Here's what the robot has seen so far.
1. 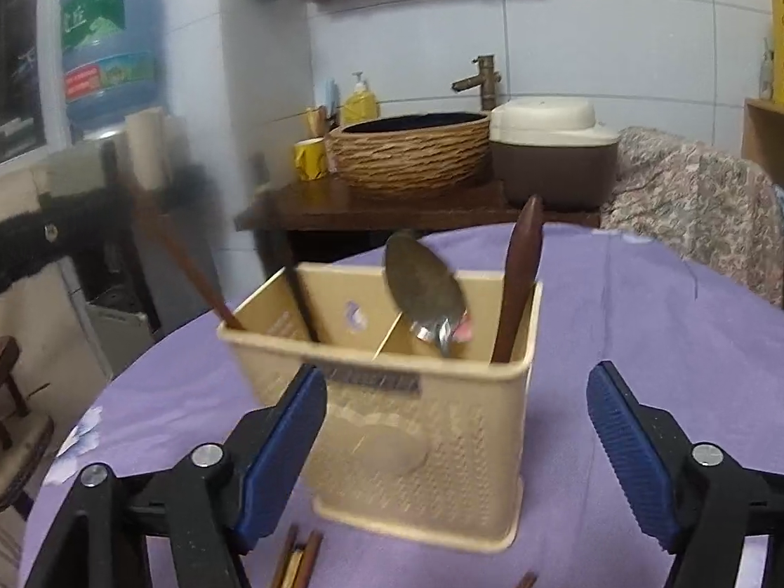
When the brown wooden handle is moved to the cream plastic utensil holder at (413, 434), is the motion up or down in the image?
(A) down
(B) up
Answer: A
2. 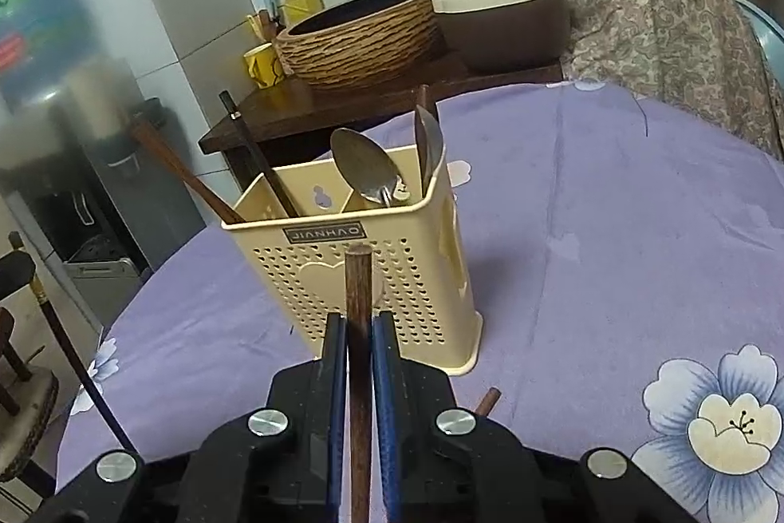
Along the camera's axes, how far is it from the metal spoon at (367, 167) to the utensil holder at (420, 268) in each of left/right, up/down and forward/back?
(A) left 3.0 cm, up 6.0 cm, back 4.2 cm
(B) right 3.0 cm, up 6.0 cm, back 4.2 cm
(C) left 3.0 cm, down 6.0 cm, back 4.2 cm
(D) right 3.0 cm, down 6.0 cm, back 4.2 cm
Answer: D
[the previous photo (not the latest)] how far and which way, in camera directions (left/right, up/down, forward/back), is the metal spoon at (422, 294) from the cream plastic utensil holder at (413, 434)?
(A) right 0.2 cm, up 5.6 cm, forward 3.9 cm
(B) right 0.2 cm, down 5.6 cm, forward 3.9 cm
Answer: A
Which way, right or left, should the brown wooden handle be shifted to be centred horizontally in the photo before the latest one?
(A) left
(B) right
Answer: A
